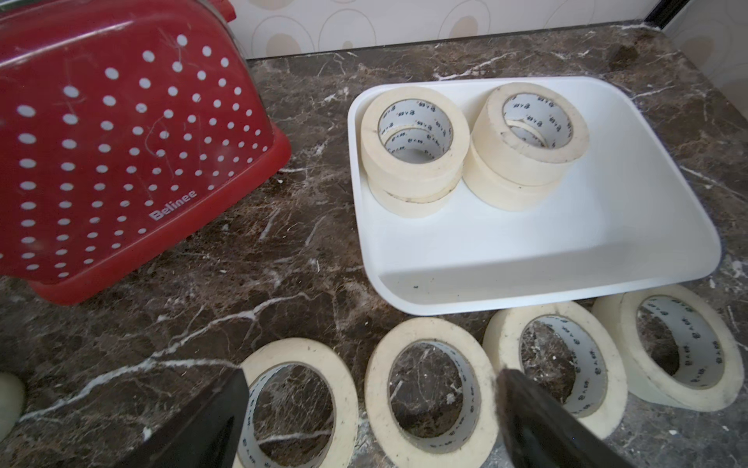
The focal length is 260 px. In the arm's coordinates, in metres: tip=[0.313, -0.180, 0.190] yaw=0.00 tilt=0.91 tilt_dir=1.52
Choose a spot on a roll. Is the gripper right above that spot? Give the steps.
Roll: at (596, 402)
Spot straight below the gripper: (360, 371)
Error right in the picture ≈ 0.207 m
Error up in the picture ≈ -0.025 m
Picture right, in the arm's axes = (cos(yaw), sin(yaw)) = (cos(0.00), sin(0.00)) = (1.000, 0.000)
Picture up, in the arm's axes = (-sin(yaw), cos(yaw)) = (0.000, 1.000)
Move = error right × picture right + error up × picture up = 0.207 × (1.000, 0.000) + (-0.025) × (0.000, 1.000) = (0.207, -0.025) m
Target = tip + move = (0.313, -0.180) + (0.207, -0.025) = (0.520, -0.205) m
Length of the move = √(0.207² + (-0.025)²) = 0.209 m
Lined up (within 0.02 m)? 0.209 ≥ 0.02, so no
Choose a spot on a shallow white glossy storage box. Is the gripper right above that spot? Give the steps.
Shallow white glossy storage box: at (621, 231)
Spot straight below the gripper: (360, 371)
Error right in the picture ≈ 0.326 m
Error up in the picture ≈ 0.144 m
Picture right, in the arm's axes = (cos(yaw), sin(yaw)) = (cos(0.00), sin(0.00)) = (1.000, 0.000)
Picture up, in the arm's axes = (-sin(yaw), cos(yaw)) = (0.000, 1.000)
Move = error right × picture right + error up × picture up = 0.326 × (1.000, 0.000) + 0.144 × (0.000, 1.000) = (0.326, 0.144) m
Target = tip + move = (0.313, -0.180) + (0.326, 0.144) = (0.639, -0.036) m
Length of the move = √(0.326² + 0.144²) = 0.356 m
Lined up (within 0.02 m)? 0.356 ≥ 0.02, so no
